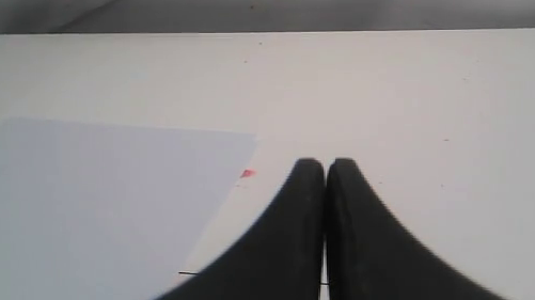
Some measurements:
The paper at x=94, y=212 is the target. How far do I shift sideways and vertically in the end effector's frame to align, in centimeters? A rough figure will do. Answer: 18 centimeters to the left; 19 centimeters down
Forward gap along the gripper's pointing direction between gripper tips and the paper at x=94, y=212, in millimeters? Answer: 272 millimeters
